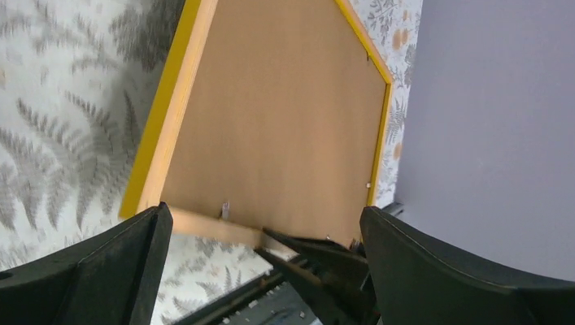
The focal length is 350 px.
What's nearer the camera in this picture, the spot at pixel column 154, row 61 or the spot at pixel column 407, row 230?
spot at pixel column 407, row 230
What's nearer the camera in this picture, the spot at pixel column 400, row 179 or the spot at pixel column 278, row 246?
spot at pixel column 278, row 246
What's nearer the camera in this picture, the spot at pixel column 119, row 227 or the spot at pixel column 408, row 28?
spot at pixel column 119, row 227
